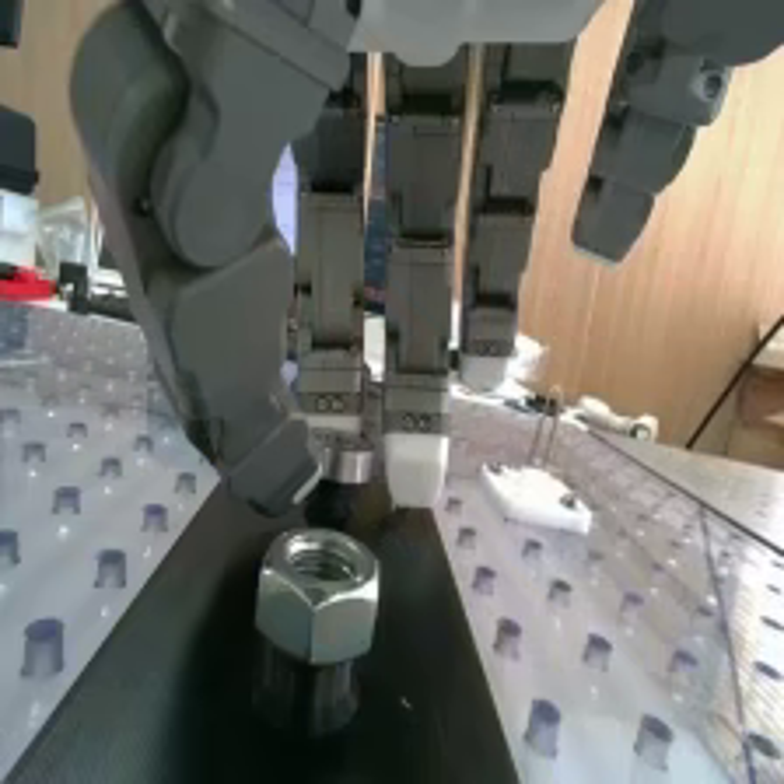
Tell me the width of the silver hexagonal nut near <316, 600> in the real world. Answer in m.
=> About 0.018 m.
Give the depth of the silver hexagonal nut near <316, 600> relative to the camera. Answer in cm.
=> Depth: 6.8 cm.
